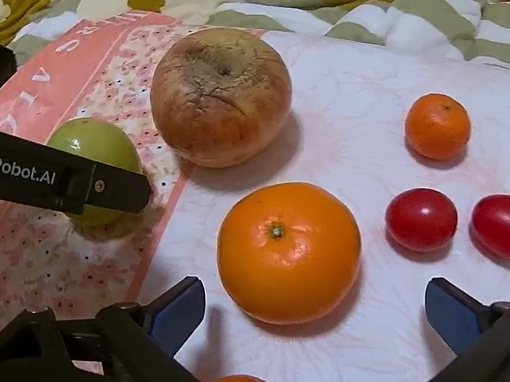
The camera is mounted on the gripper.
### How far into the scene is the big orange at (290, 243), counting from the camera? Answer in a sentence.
It's 14.7 cm away.

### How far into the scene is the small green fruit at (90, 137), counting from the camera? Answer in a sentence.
It's 17.2 cm away.

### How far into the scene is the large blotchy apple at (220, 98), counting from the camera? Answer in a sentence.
It's 17.3 cm away.

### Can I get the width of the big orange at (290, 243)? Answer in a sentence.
I'd say 5.5 cm.

